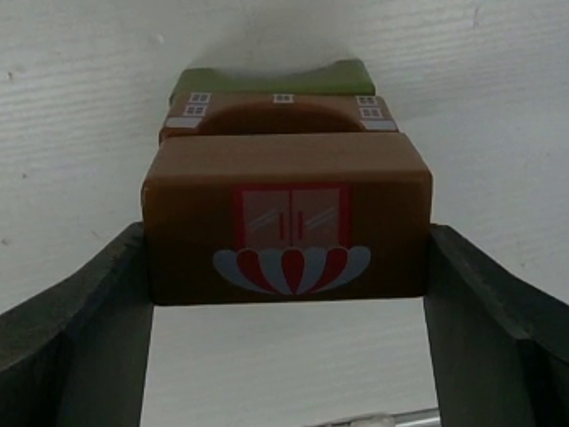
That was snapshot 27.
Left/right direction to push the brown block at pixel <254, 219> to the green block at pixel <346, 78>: right.
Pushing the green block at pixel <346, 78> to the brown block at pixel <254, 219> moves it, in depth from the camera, closer
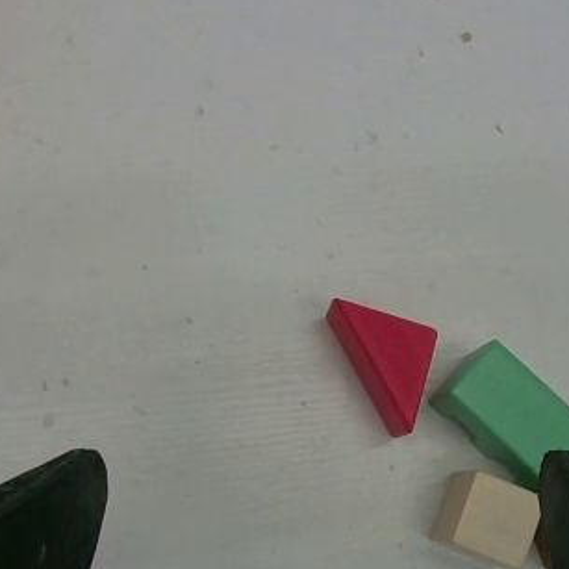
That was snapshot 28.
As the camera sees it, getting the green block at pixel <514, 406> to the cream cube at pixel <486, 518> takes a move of 0.5 inches to the left, 1.6 inches down and 0.4 inches back.
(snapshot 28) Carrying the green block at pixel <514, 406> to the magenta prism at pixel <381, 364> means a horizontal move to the left in the frame.
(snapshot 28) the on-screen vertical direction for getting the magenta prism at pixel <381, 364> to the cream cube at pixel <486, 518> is down
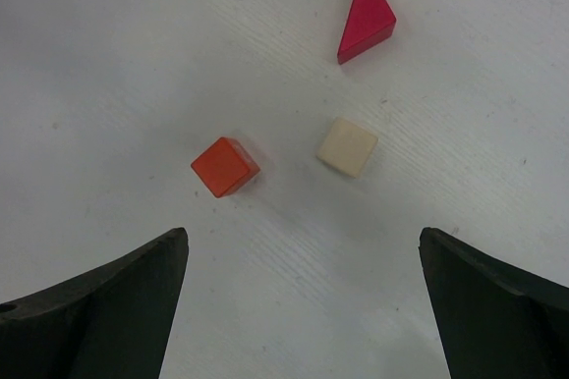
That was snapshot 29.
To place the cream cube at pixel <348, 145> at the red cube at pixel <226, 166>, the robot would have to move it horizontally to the left in the image.
